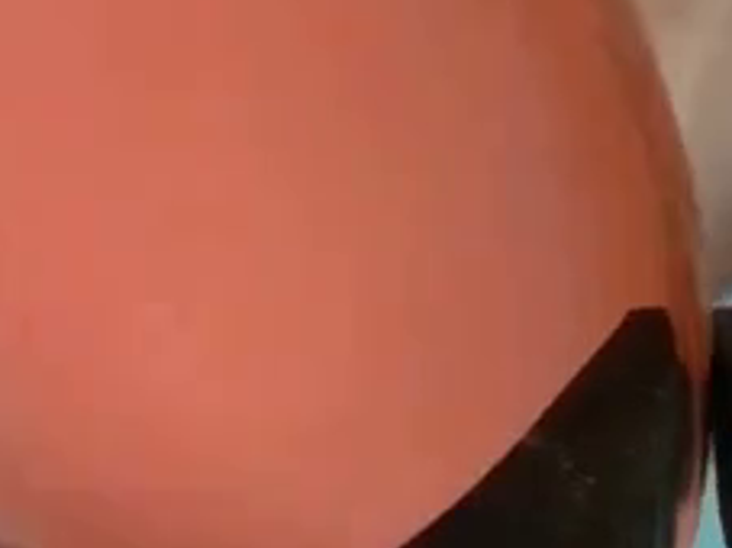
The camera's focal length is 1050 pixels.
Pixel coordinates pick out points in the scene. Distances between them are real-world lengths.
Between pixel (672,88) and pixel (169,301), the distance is twelve centimetres.
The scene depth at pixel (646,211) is ten centimetres.
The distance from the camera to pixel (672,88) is twenty-two centimetres.
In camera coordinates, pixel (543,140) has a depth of eleven centimetres.
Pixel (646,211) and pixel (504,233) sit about two centimetres from each other.
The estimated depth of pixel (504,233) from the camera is twelve centimetres.
